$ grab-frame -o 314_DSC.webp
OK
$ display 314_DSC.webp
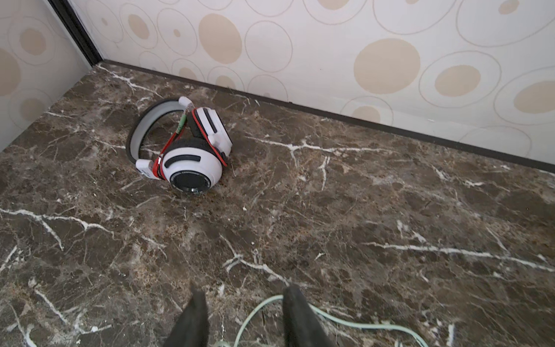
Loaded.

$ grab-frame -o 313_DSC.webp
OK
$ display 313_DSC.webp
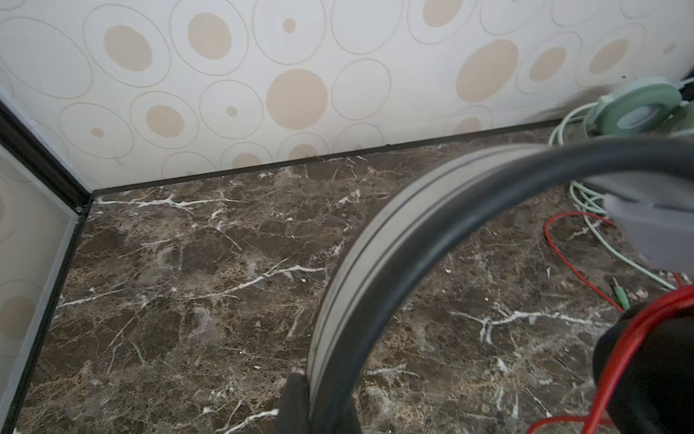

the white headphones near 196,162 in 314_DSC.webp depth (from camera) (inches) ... 14.5
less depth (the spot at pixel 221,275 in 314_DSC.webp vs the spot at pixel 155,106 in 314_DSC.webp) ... spot at pixel 221,275 in 314_DSC.webp
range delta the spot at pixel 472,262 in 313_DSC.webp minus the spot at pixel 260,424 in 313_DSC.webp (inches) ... 5.0
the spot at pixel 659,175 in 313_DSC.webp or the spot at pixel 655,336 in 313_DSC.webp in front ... spot at pixel 659,175 in 313_DSC.webp
